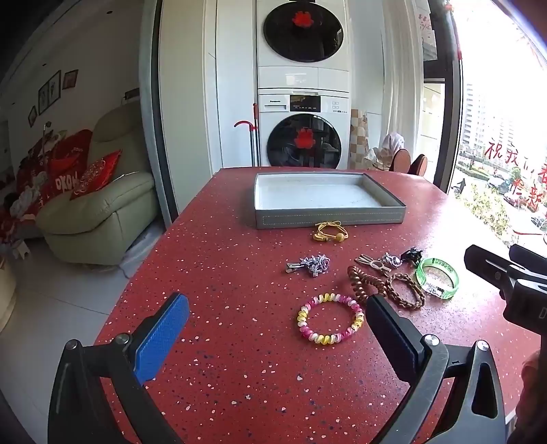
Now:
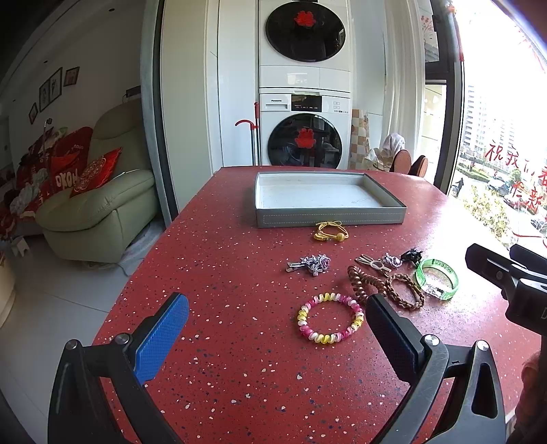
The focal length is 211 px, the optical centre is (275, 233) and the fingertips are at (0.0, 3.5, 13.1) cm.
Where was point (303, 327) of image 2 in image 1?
[303, 327]
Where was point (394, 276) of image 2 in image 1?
[394, 275]
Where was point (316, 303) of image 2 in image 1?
[315, 304]
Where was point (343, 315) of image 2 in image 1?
[343, 315]
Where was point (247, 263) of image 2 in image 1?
[247, 265]
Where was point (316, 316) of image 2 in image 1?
[316, 317]
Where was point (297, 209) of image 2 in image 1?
[296, 209]
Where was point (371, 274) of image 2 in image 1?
[371, 274]
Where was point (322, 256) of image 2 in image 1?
[322, 256]
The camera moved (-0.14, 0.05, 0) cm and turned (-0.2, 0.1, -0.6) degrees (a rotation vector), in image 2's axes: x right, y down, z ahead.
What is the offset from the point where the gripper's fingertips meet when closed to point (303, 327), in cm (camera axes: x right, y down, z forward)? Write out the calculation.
In image 1: (303, 327)
Lens distortion: small
With the camera's turn undone = (303, 327) rotated by (0.2, -0.1, 0.6) degrees = (302, 326)
Parallax in x = 302 − 303 = -1 px, too small to triangulate
Depth ≈ 19.3 cm
Right of the camera ≈ 2.7 cm
Down from the camera ≈ 9.2 cm
From the fingertips = (right, down, depth) − fingertips = (2.7, 9.2, 19.3) − (0.0, 3.5, 13.1) = (2.7, 5.7, 6.2) cm
Between the fingers? no
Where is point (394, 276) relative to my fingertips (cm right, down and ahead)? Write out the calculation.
In image 1: (394, 275)
Lens distortion: too large to triangulate
Depth ≈ 24.5 cm
Right of the camera ≈ 15.7 cm
Down from the camera ≈ 5.6 cm
From the fingertips = (right, down, depth) − fingertips = (15.7, 5.6, 24.5) − (0.0, 3.5, 13.1) = (15.7, 2.1, 11.4) cm
Between the fingers? no
